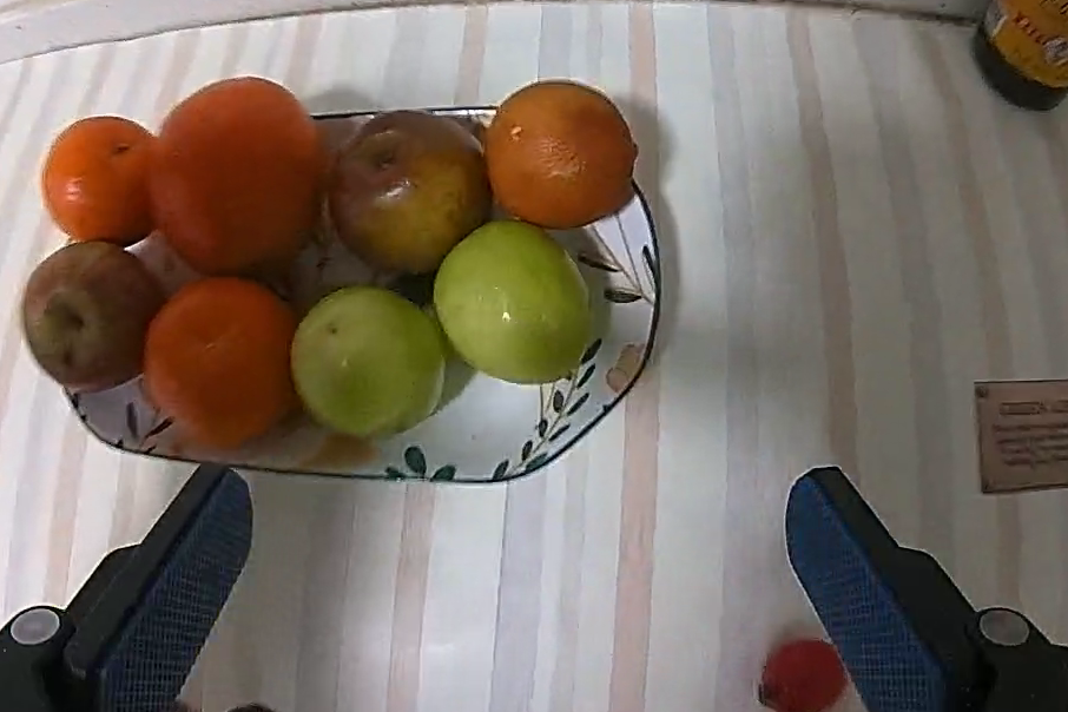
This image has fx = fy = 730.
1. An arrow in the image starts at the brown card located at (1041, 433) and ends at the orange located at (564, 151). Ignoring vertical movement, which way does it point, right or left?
left
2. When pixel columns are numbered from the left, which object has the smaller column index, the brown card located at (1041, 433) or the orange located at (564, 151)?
the orange
